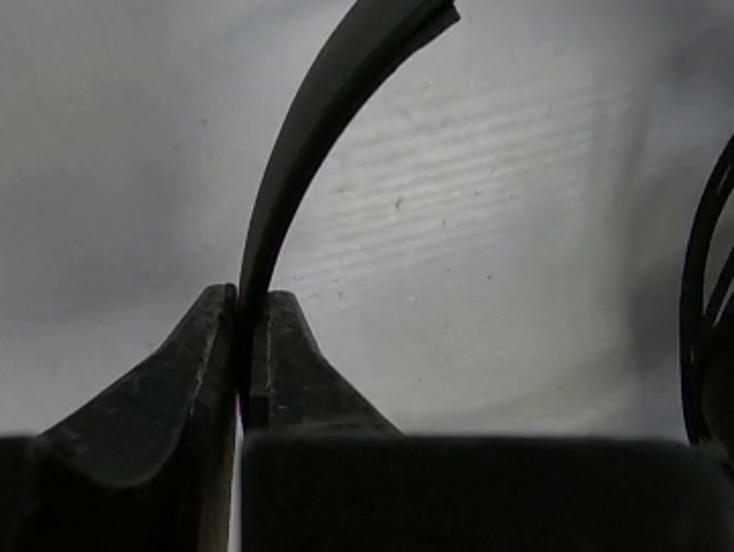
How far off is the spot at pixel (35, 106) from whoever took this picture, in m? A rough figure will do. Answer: Close to 0.17 m.
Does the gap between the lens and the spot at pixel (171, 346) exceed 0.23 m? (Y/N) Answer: N
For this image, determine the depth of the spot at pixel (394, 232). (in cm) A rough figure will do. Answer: The depth is 20 cm.
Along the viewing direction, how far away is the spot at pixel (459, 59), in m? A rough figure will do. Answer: 0.18 m or so.
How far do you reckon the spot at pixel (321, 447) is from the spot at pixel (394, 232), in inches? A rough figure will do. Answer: Approximately 6 in.
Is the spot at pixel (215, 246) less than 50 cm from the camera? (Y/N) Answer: Y
